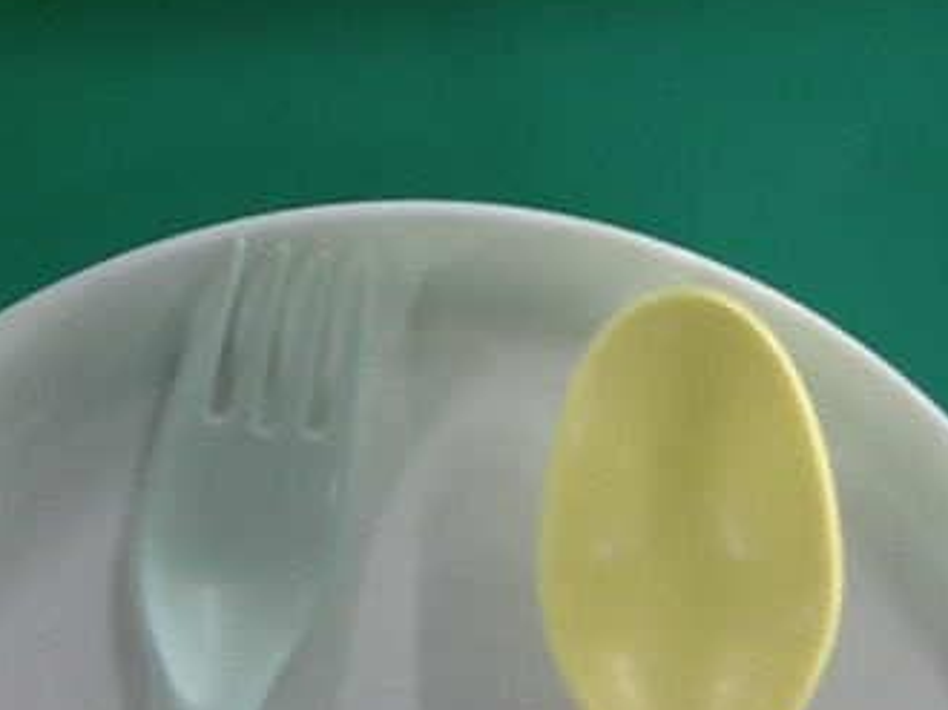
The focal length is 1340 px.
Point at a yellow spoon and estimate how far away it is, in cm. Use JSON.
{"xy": [688, 533], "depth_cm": 15.7}
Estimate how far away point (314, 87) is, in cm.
18.2
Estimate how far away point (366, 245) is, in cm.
16.5
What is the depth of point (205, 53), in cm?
18.1
